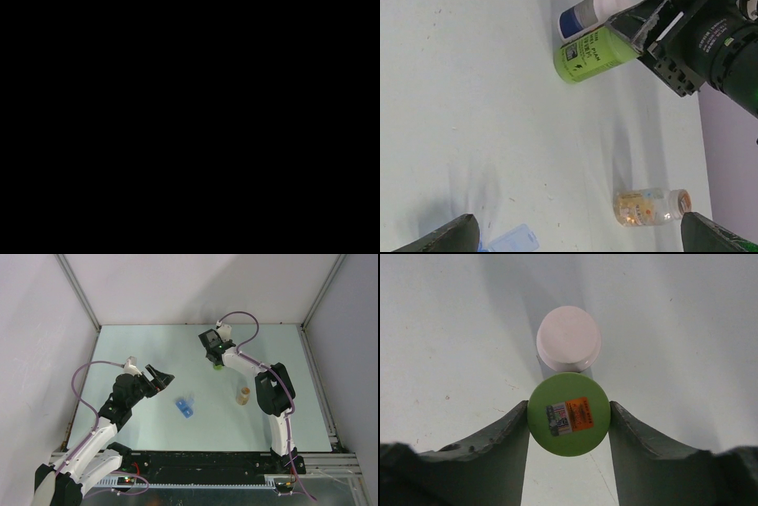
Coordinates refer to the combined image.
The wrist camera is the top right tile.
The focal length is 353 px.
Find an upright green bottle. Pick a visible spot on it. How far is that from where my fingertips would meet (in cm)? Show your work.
Where the fingertips would meet: pixel (579, 223), depth ≈ 14.9 cm
Upright green bottle: pixel (593, 56), depth ≈ 38.6 cm
Ahead = object depth - fingertip depth = 38.6 - 14.9 = 23.7 cm
Right of the fingertips ≈ 1.4 cm
Down from the fingertips ≈ -15.3 cm
Distance = √(ahead² + right² + down²) = √(23.7² + 1.4² + (-15.3)²) = 28.2 cm
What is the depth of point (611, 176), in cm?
50.0
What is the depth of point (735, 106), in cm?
81.9
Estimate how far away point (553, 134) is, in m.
0.418
